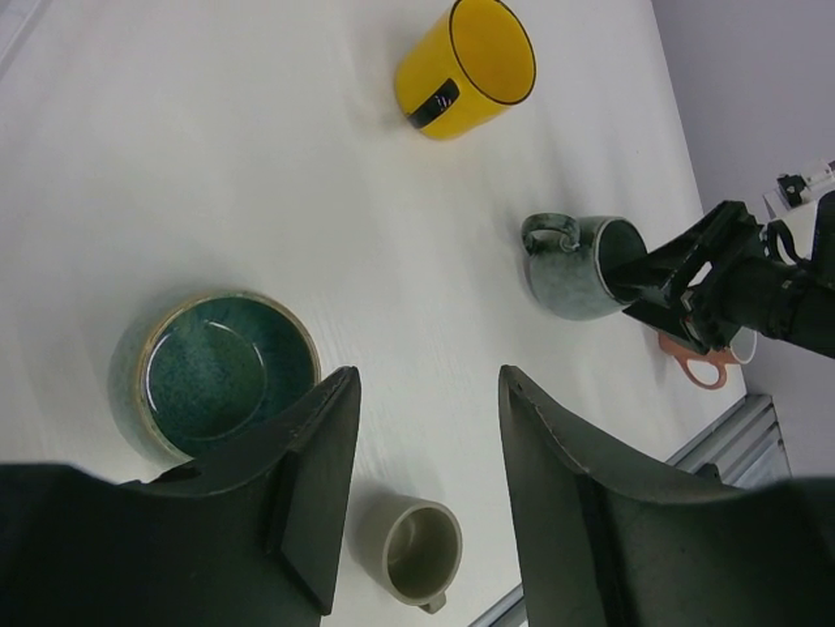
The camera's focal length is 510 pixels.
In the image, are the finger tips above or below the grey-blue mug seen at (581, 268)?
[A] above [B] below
B
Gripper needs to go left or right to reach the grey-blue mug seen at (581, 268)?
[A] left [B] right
B
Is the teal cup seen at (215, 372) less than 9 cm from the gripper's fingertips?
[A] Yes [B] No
B
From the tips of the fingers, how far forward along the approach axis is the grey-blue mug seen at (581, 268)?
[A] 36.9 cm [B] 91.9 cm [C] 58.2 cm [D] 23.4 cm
D
